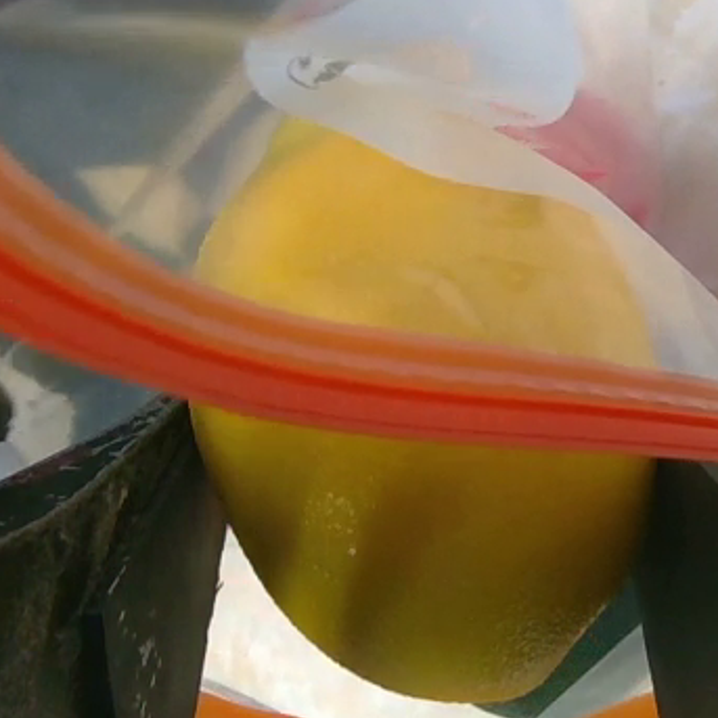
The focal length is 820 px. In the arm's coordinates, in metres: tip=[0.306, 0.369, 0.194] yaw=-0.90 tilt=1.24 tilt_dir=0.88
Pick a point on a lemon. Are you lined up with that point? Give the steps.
Lemon: at (444, 568)
Going straight down, the gripper lands at: (697, 460)
Offset right in the image ≈ 0.026 m (measured parallel to the ground, though from here the point appears left of the landing spot)
Offset up in the image ≈ -0.030 m
Image right, in the arm's axes = (cos(yaw), sin(yaw)) = (cos(-0.90), sin(-0.90)) = (0.622, -0.783)
Image up, in the arm's axes = (-sin(yaw), cos(yaw)) = (0.783, 0.622)
Move = offset right * image right + offset up * image up = 0.026 * (0.622, -0.783) + (-0.030) * (0.783, 0.622) = (-0.007, -0.039) m
New position = tip + move = (0.306, 0.369) + (-0.007, -0.039) = (0.299, 0.330) m
Distance to move = sqrt((-0.007)^2 + (-0.039)^2) = 0.040 m
Lined up (within 0.02 m)? 0.040 >= 0.02, so no
